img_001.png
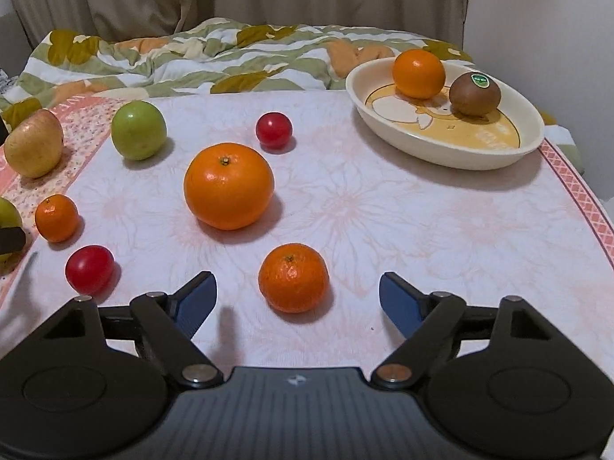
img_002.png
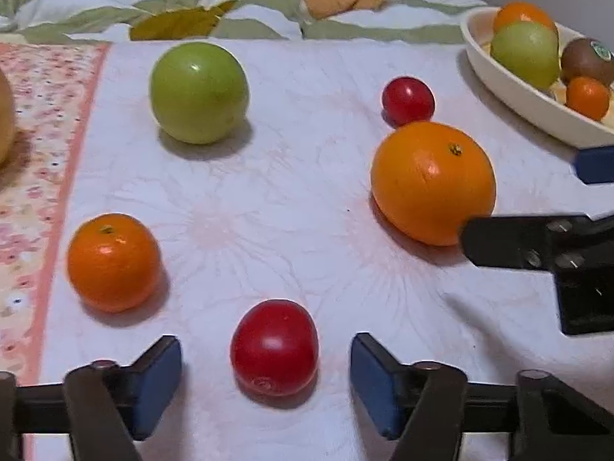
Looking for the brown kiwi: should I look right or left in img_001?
right
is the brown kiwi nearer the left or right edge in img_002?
right
